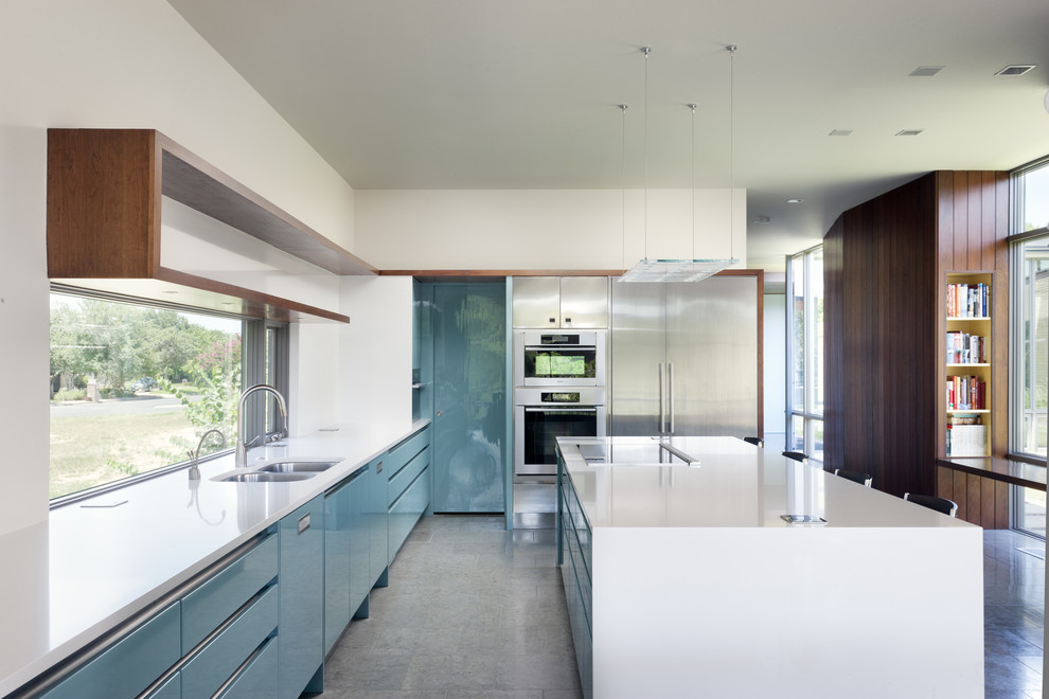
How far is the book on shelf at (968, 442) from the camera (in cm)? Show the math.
Endpoints: (946, 440), (986, 440)
True size: about 32.2 cm
Apparent size = 986 - 946 = 40 px
Focal length: about 630 px
Depth = focal length * true size / apparent size = 630 * 32.2 / 40 = 507.1 cm
